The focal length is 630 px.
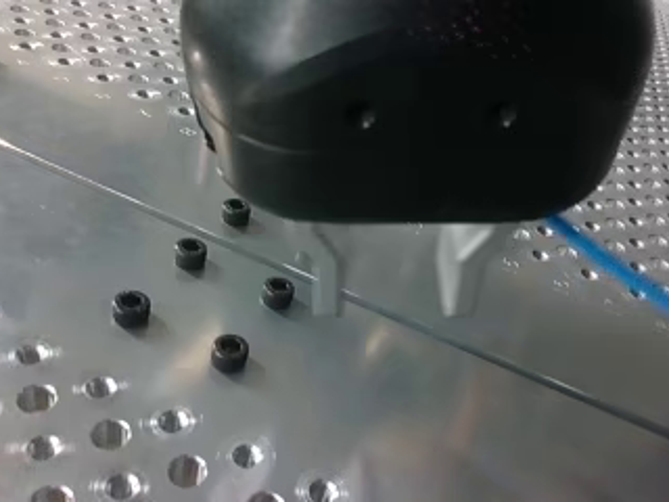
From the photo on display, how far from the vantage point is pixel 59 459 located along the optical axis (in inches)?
5.51

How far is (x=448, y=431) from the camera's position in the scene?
17.0 cm

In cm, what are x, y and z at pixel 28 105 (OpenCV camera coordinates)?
(-11.7, -5.6, 24.9)

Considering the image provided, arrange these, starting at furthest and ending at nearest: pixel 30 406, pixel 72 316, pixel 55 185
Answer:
pixel 55 185 → pixel 72 316 → pixel 30 406

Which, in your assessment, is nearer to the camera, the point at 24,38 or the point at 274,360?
the point at 274,360

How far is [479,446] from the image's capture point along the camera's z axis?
169mm

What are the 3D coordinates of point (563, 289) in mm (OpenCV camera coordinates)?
(86, 15, 236)

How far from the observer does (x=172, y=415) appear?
155 millimetres

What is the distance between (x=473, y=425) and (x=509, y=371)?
0.028 metres

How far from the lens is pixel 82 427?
0.147 meters

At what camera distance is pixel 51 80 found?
269mm

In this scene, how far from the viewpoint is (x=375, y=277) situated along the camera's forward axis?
21.6 cm

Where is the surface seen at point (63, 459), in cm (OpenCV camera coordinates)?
(-5.9, 4.6, 14.0)

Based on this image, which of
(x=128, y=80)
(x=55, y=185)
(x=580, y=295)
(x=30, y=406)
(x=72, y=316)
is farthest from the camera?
(x=128, y=80)

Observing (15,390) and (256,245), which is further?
(256,245)

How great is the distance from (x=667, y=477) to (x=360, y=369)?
0.300 ft

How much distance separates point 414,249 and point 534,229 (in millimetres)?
64

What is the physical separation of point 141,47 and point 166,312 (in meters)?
0.184

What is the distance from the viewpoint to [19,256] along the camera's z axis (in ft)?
0.609

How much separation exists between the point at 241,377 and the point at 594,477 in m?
0.099

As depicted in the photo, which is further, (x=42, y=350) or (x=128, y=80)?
(x=128, y=80)

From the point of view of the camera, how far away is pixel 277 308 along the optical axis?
193 mm

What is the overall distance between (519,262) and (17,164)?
0.601ft
